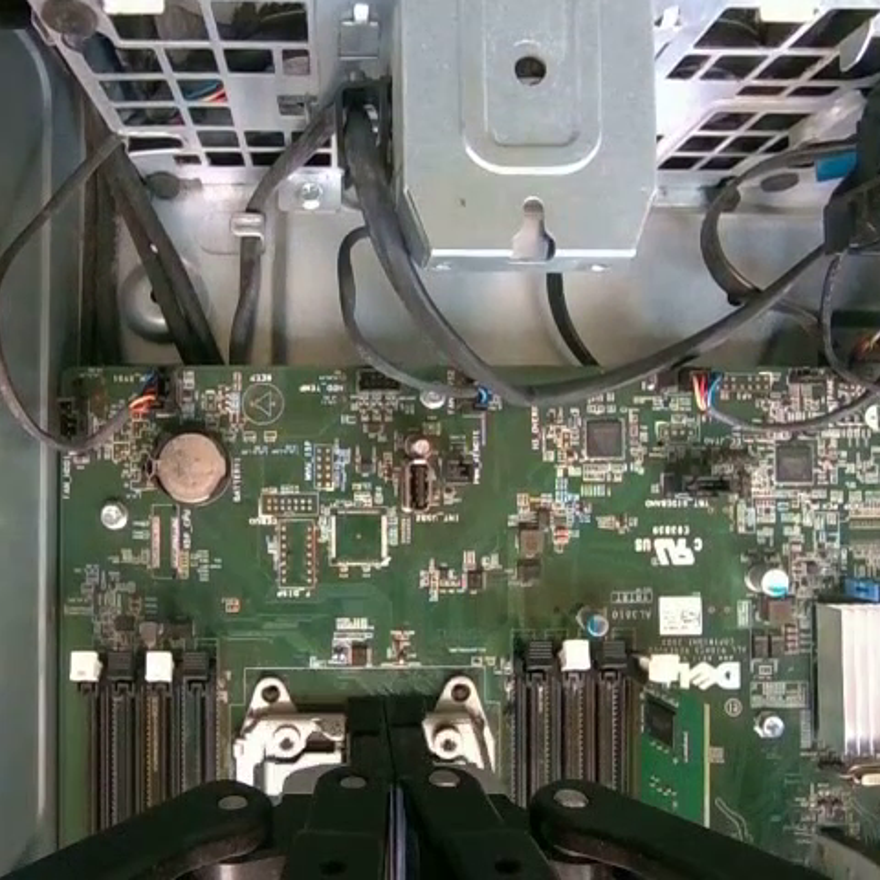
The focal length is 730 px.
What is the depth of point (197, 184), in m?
0.234
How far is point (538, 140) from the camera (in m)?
0.137
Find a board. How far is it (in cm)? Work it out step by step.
Pixel: (341, 569)
Opposite edges: (61, 608), (814, 617)
Apparent size = √((814 − 61)² + (617 − 608)²) = 753 px
Real size ≈ 22.5 cm
Distance from the camera = focal length × real size ÷ apparent size = 730 × 22.5 ÷ 753 = 21.8 cm
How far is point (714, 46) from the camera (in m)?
0.160
